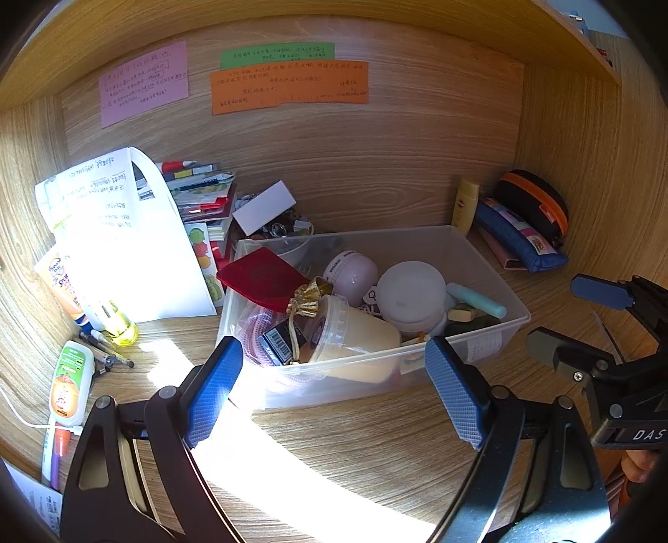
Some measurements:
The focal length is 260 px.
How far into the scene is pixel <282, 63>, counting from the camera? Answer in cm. about 23.7 cm
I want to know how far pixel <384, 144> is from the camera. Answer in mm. about 337 mm
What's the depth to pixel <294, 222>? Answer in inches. about 12.6 in
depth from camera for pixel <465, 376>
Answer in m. about 0.076 m
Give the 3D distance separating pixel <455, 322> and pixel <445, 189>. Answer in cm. about 27.7 cm
